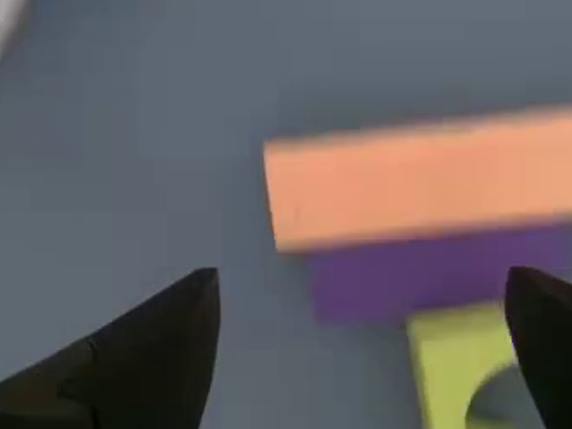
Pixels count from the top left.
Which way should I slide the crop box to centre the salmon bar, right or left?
Right
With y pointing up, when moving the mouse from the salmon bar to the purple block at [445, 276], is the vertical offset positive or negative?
Negative
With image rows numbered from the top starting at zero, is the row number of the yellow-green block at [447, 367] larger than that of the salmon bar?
Yes
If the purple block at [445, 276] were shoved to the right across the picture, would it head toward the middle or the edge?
The edge
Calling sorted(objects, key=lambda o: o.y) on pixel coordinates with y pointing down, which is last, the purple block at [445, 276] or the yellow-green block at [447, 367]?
The yellow-green block
